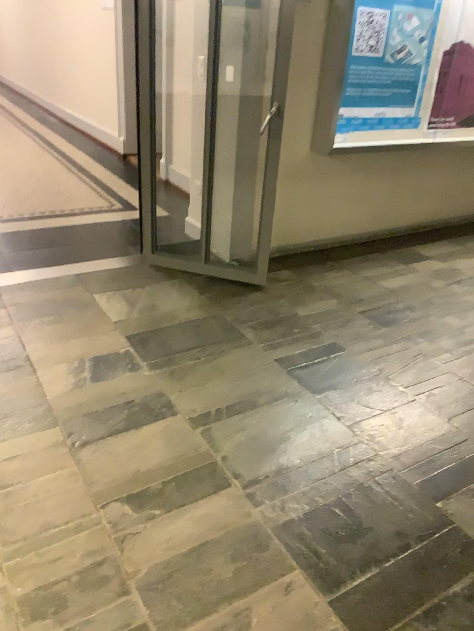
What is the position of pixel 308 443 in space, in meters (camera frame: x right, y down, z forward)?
(0.29, 0.53, 2.08)

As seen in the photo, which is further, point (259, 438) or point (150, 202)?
point (150, 202)

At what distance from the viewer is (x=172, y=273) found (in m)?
3.40

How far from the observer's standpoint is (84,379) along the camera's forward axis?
2.33 m

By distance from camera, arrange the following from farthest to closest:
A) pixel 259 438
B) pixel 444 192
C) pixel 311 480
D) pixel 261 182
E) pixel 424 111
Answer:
1. pixel 444 192
2. pixel 424 111
3. pixel 261 182
4. pixel 259 438
5. pixel 311 480

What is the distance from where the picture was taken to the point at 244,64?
3.09 m

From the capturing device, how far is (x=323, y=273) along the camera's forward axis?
3.62m

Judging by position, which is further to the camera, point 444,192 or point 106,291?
point 444,192

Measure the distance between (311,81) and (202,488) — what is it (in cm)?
257

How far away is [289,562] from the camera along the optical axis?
5.23 feet

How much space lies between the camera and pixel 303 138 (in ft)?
11.3

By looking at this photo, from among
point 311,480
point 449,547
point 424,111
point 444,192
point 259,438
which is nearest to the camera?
point 449,547

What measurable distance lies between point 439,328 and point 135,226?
84.6 inches

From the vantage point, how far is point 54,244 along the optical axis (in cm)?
363

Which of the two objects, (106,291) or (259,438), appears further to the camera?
(106,291)

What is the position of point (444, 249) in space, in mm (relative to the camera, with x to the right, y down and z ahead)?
(1666, -478, 4203)

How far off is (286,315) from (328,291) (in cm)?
48

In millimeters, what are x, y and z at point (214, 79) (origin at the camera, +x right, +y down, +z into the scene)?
(-117, -1265, 2889)

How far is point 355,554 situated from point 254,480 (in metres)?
0.42

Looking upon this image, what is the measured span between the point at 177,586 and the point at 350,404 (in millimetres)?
1133

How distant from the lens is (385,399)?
2377 millimetres

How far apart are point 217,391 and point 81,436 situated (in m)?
0.61

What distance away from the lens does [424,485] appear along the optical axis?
192 centimetres
